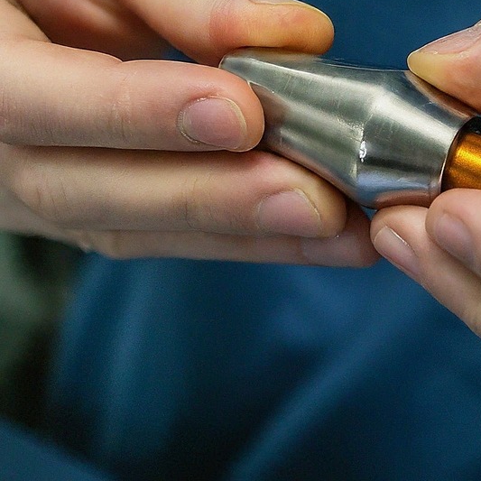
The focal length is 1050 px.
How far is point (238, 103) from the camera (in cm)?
19.8
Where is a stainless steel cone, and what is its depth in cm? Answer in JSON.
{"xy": [355, 124], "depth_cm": 19.4}
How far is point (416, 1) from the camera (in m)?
0.277
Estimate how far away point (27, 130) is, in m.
0.213
